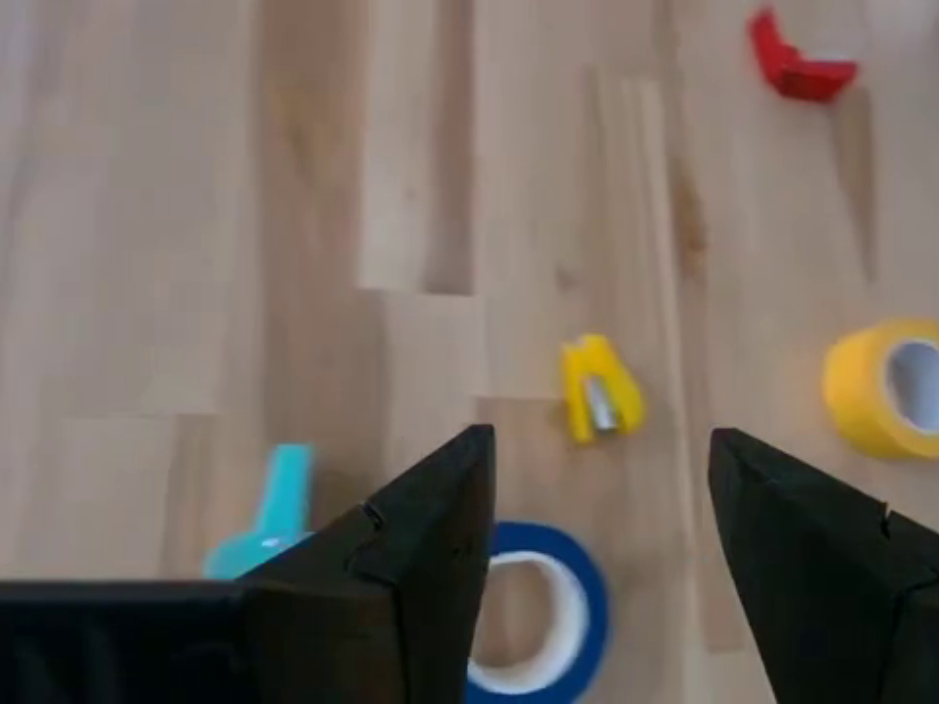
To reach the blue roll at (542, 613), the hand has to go left.
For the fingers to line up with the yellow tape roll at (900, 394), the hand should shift fifteen centimetres to the right.
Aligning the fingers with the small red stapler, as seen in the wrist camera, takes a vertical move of eight centimetres up.
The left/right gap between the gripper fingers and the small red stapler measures twelve centimetres to the right.
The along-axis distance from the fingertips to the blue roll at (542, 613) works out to nine centimetres.
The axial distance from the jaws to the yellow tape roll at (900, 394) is seventeen centimetres.
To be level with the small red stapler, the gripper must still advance twenty-four centimetres.
